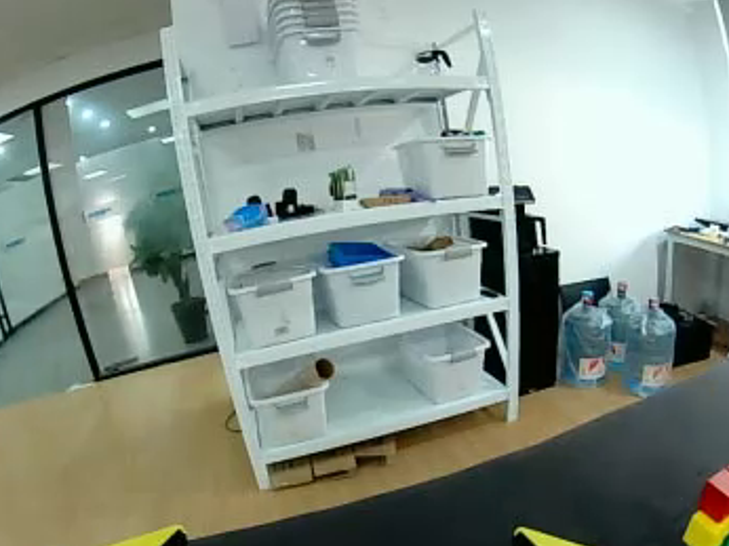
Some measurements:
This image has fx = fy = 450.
- the surface at [110, 298] depth value (metres): 2.8
- lens-to-surface at [312, 197] distance (metres): 1.9
- estimated depth of the surface at [586, 321] (metres): 2.0
- camera range to the surface at [281, 173] (metres): 1.9
- est. distance the surface at [420, 81] to the surface at [312, 197] (metres): 0.7
- camera-to-surface at [310, 485] distance (metres): 1.6
